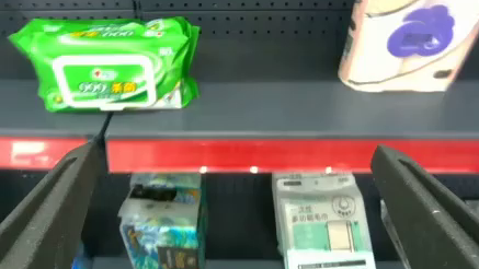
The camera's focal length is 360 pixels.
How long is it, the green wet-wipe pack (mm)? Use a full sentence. Measured end to end, the green wet-wipe pack is approximately 193 millimetres.
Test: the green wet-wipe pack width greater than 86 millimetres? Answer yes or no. Yes.
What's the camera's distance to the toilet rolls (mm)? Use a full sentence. Along the camera's viewing axis, the toilet rolls is 444 millimetres out.
